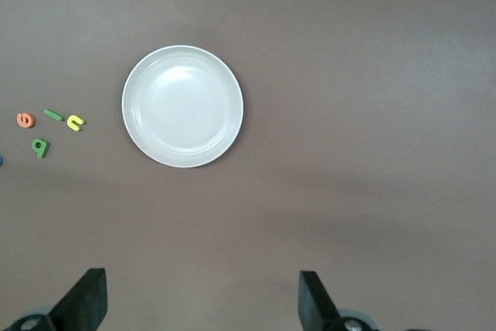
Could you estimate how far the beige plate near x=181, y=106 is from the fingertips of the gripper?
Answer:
~16.7 in
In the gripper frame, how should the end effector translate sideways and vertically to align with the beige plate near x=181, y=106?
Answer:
left by 2.5 in, up by 4.0 in
